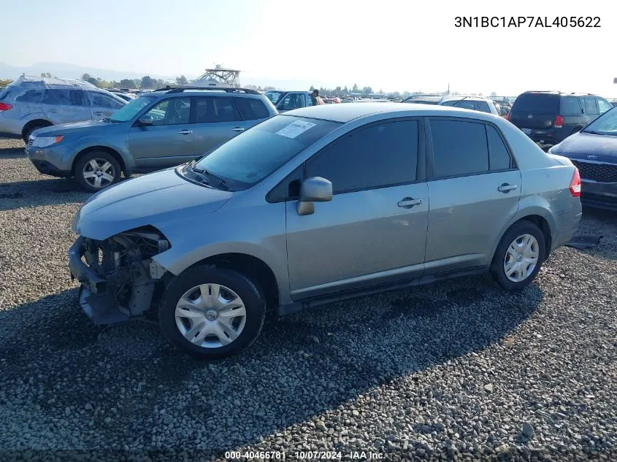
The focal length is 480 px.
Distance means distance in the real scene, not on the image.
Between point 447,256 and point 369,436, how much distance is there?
1.98 m

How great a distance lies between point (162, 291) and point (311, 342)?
122 cm

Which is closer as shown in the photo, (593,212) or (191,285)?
(191,285)

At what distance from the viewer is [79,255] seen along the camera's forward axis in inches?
148

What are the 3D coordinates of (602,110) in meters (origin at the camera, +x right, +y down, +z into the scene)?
(8.94, -3.67, 14.74)

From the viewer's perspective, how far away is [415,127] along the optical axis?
4.18 meters

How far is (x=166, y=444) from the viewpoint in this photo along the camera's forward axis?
108 inches

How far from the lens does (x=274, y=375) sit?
3.41 metres

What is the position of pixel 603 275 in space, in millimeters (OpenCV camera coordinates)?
(3265, 493, 5359)

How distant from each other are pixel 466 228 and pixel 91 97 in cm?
1168

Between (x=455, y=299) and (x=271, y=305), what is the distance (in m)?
1.95

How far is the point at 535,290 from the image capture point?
4.96 meters

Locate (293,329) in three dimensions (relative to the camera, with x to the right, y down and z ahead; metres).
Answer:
(-0.12, 0.82, 4.04)

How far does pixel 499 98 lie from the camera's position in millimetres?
40312

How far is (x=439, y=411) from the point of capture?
3.10 m

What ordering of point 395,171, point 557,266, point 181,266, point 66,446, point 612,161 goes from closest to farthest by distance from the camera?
point 66,446
point 181,266
point 395,171
point 557,266
point 612,161

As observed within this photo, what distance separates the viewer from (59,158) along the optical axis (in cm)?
815

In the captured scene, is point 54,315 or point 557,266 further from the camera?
point 557,266

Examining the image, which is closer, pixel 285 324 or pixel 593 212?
pixel 285 324

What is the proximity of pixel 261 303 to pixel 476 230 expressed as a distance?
2123 millimetres

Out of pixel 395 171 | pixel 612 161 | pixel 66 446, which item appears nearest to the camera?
pixel 66 446

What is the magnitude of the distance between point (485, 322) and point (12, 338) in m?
3.85

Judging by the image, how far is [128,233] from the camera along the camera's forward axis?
343cm
